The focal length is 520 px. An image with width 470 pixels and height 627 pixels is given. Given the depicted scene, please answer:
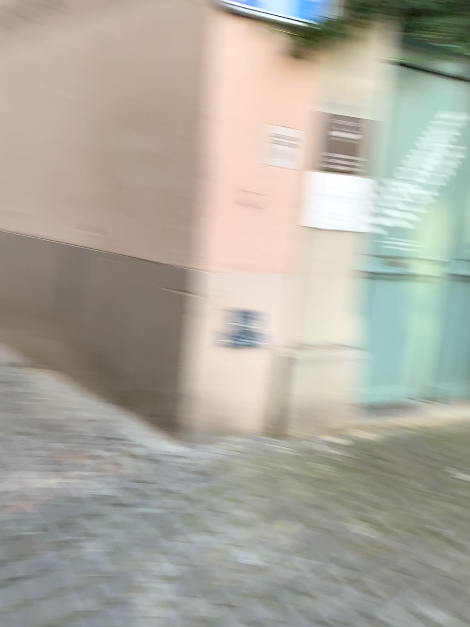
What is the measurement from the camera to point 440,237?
307 centimetres

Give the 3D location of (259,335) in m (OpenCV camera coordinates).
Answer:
(0.13, 0.15, 2.76)

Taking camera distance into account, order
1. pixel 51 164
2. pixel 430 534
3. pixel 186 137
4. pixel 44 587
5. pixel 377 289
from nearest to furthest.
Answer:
pixel 44 587, pixel 430 534, pixel 186 137, pixel 51 164, pixel 377 289

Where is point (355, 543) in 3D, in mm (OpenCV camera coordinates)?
(462, 906, 1986)

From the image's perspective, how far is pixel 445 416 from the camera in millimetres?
3176

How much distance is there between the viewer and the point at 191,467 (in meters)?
2.45

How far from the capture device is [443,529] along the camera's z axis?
2.13m

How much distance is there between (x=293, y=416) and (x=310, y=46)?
6.16 feet

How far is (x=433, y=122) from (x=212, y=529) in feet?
8.19

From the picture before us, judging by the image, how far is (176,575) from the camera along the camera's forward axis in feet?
5.79

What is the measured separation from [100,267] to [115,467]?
1.01 m

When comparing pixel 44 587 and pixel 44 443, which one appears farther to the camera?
pixel 44 443

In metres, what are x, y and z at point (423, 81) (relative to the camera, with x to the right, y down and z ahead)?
(1.10, -1.31, 3.02)

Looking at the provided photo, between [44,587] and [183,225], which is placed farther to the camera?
[183,225]

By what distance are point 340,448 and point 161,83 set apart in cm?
202

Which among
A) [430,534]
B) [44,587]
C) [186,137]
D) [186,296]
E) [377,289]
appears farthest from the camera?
[377,289]

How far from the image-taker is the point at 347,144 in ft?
8.47

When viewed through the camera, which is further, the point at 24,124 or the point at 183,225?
the point at 24,124

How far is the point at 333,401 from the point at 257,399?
432 mm

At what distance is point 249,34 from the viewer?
2443 mm

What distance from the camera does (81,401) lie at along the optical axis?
116 inches

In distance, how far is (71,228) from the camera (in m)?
2.83

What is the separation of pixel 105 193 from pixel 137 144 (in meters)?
0.33
